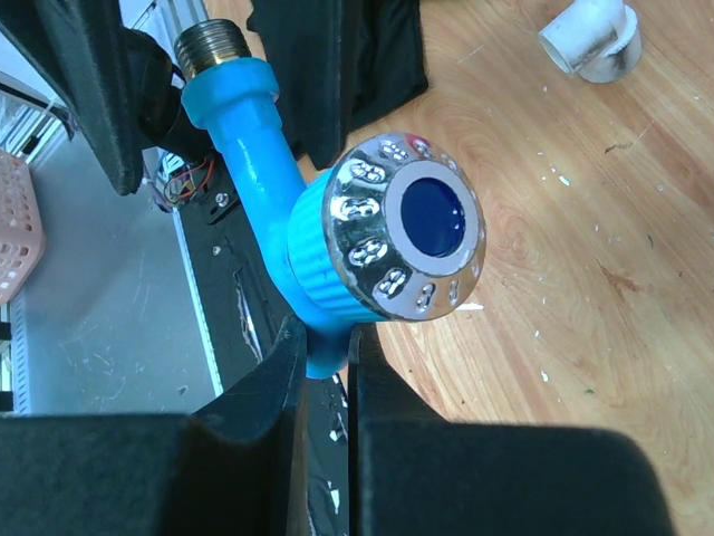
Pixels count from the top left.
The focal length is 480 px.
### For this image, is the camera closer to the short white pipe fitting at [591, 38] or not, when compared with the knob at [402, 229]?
no

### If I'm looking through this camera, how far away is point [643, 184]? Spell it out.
eleven inches

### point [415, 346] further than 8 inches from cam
yes

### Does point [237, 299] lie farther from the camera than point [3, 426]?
yes

